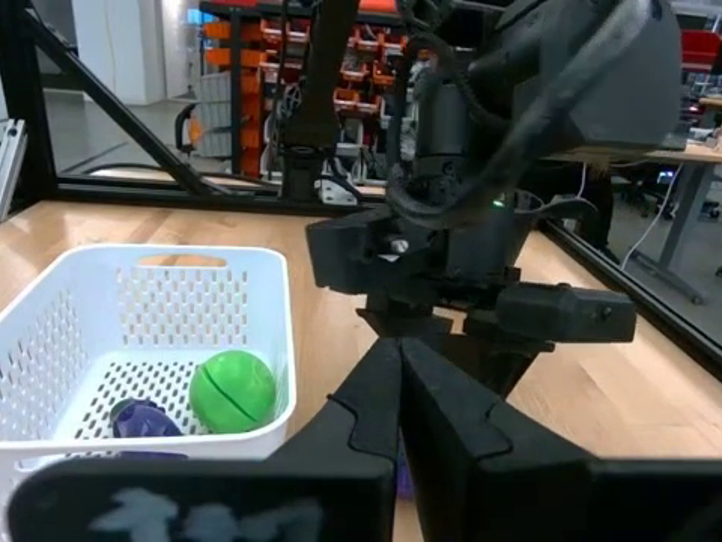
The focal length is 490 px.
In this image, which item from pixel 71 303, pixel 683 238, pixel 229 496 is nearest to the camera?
pixel 229 496

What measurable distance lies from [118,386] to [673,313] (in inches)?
19.40

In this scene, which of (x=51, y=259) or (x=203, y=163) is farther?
(x=203, y=163)

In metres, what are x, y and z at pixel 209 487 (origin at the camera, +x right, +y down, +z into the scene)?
(-0.011, 0.015, 0.034)

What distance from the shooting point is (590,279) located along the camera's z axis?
0.581 meters

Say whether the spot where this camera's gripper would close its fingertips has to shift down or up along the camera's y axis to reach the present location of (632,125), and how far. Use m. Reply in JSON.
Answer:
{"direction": "up", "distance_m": 0.072}

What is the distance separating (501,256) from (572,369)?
0.203m

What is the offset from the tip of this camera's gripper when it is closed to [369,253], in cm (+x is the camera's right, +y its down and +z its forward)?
(-0.4, -2.7, 11.7)

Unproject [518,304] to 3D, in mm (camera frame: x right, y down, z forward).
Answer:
(67, 15, 211)

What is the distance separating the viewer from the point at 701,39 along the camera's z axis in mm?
3384

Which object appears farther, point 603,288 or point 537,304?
point 603,288

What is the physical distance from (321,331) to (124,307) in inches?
6.17

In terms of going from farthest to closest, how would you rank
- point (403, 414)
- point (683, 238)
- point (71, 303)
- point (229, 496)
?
point (683, 238) → point (71, 303) → point (403, 414) → point (229, 496)

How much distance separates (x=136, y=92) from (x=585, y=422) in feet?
15.892

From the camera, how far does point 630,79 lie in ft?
0.580

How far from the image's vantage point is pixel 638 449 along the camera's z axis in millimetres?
325

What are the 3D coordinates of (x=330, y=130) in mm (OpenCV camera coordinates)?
(-41, -186, 639)

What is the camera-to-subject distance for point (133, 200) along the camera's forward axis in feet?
2.167

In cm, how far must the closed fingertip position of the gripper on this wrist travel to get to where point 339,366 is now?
27.1

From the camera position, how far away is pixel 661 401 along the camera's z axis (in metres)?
0.376

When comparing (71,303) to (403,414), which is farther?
(71,303)

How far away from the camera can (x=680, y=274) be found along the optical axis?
8.876 ft

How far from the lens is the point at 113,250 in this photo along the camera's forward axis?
1.076 ft

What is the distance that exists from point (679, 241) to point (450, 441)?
3246mm

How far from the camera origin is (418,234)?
0.229 meters

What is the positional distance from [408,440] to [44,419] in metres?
0.259

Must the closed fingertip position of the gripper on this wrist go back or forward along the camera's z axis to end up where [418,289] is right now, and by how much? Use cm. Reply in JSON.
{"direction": "forward", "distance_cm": 12.4}
